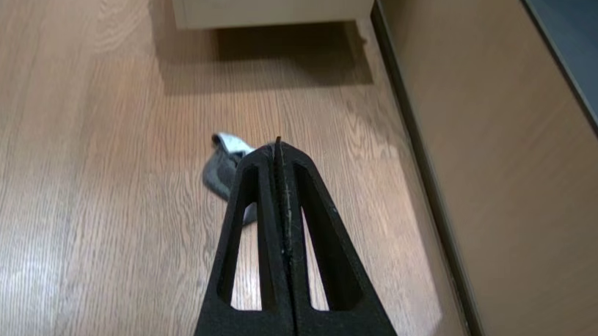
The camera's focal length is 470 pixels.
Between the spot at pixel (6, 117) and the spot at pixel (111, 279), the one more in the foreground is the spot at pixel (111, 279).
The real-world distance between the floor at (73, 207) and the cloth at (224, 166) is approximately 11 inches.
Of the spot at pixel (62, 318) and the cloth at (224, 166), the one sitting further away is the cloth at (224, 166).
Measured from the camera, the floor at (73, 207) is 31 inches away.
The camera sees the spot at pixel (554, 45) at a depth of 21 inches.
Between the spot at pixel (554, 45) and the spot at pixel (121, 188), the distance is 26 inches.
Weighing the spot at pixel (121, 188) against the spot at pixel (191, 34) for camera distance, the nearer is the spot at pixel (121, 188).
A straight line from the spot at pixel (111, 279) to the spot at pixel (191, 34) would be 23 inches long.
